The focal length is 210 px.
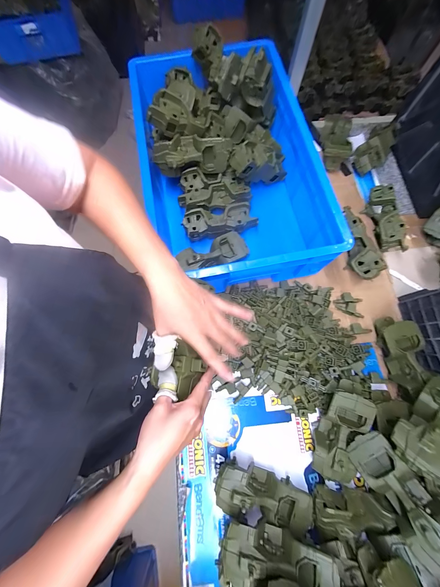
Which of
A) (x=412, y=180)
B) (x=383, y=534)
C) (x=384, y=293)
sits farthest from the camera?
(x=412, y=180)

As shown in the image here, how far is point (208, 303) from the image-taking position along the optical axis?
278 mm

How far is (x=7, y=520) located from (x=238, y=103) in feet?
2.602

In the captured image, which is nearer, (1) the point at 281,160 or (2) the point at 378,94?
(1) the point at 281,160

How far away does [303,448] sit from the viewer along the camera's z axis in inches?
18.31

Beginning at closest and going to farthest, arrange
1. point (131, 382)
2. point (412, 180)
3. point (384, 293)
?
point (131, 382) < point (384, 293) < point (412, 180)

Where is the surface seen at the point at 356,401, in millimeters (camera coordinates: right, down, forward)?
(258, 204, 404)

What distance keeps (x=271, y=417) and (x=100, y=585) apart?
96.3cm

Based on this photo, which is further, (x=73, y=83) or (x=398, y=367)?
(x=73, y=83)

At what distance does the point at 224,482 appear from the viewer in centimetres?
39.5

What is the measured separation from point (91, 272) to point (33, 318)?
0.063 m

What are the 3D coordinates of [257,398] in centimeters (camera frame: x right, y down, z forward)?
(8.5, 24.4, 49.3)

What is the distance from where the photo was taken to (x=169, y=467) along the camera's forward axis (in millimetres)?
1367

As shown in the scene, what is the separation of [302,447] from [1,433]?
20.60 inches

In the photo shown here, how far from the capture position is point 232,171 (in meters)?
0.563

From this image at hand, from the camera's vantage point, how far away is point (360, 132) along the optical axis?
0.703 metres

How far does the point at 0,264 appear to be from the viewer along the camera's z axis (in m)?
0.145

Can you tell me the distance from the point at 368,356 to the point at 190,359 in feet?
1.456

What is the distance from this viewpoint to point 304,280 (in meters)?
0.593

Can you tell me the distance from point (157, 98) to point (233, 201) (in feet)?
0.879

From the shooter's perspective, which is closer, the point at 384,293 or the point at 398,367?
the point at 398,367

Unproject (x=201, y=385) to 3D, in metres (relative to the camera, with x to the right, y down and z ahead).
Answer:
(-0.024, 0.123, 0.284)

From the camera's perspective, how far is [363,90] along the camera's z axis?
1.298 meters
